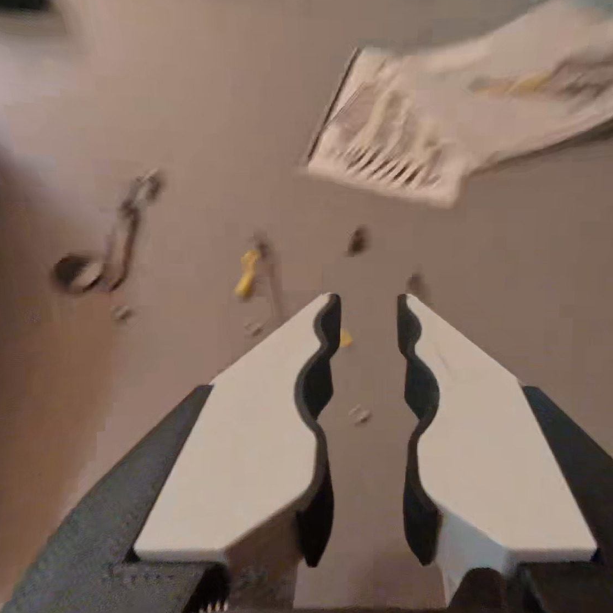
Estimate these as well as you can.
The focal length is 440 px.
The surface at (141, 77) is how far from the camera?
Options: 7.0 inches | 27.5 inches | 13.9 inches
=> 13.9 inches
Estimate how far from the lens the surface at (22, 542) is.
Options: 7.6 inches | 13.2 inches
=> 7.6 inches
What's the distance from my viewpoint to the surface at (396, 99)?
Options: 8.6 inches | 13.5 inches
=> 13.5 inches
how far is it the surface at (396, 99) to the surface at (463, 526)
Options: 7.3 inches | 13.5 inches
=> 13.5 inches
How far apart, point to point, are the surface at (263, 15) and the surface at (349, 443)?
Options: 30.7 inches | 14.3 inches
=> 14.3 inches
